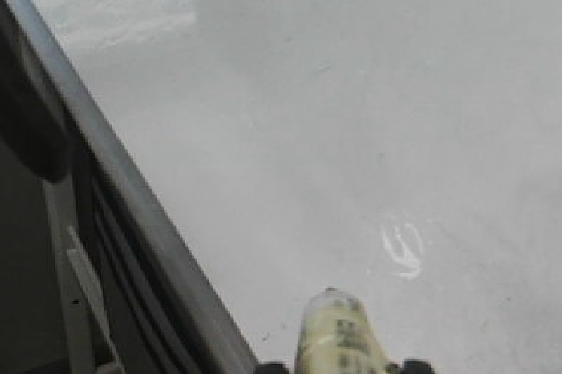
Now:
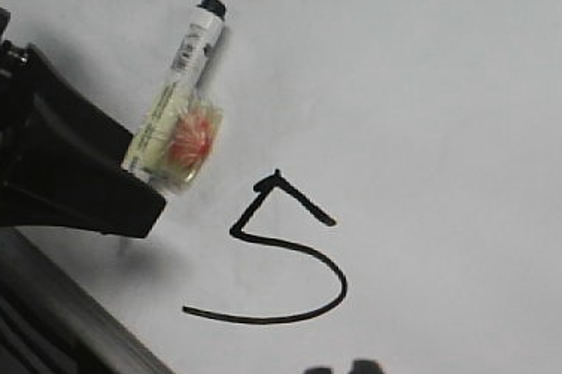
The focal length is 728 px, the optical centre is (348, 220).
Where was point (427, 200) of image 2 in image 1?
out of view
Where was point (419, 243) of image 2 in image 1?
out of view
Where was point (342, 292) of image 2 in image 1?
out of view
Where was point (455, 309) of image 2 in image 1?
out of view
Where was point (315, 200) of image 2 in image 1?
out of view
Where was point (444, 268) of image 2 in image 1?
out of view
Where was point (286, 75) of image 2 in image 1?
out of view
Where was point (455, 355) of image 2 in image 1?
out of view
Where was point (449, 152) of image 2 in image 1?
out of view
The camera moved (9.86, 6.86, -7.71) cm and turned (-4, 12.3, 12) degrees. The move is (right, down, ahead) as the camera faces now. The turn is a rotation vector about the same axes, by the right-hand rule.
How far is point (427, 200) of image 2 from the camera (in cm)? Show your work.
Same point in image 1: out of view, so can't triangulate
Depth ≈ 32.4 cm
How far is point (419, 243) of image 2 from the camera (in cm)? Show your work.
Same point in image 1: out of view, so can't triangulate
Depth ≈ 32.3 cm
